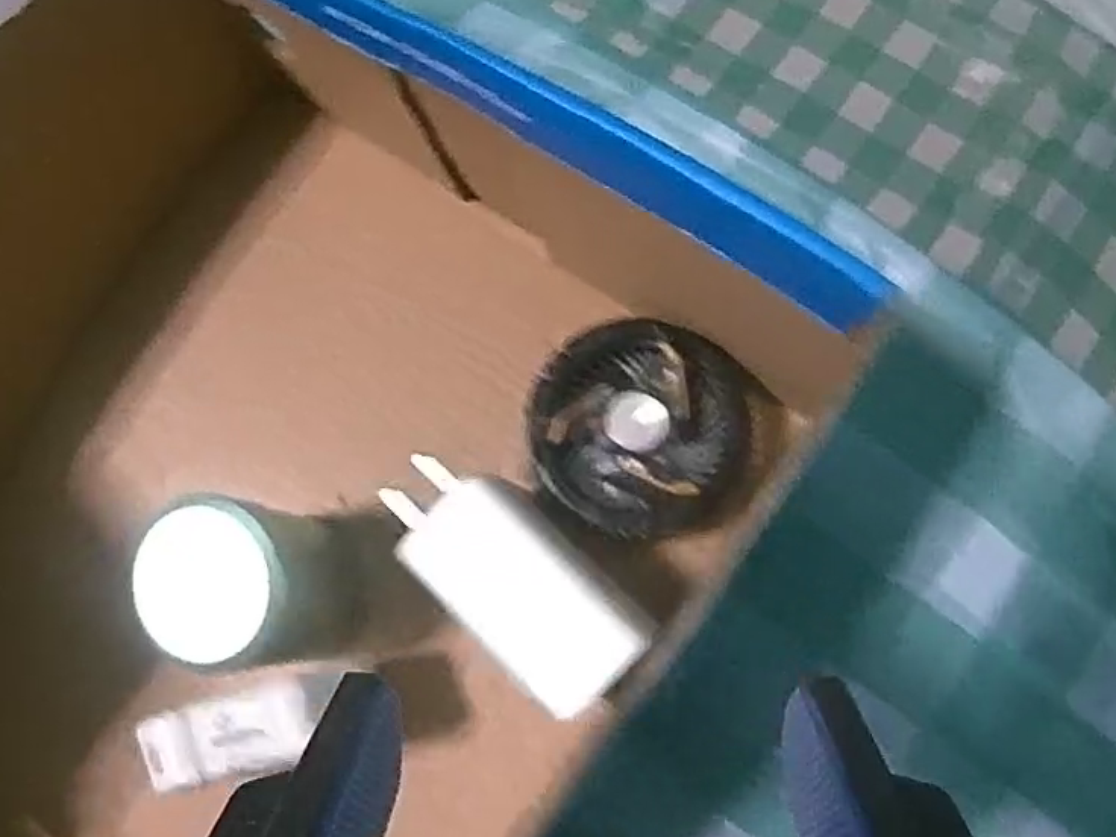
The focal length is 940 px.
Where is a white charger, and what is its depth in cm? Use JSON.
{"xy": [513, 599], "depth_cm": 21.7}
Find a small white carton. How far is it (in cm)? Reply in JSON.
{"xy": [217, 734], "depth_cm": 21.8}
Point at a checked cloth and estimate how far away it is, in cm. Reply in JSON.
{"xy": [1083, 546], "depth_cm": 25.1}
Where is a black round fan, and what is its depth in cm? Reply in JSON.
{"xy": [643, 426], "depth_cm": 24.1}
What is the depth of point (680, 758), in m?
0.255
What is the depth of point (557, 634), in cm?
21.4
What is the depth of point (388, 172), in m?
0.292
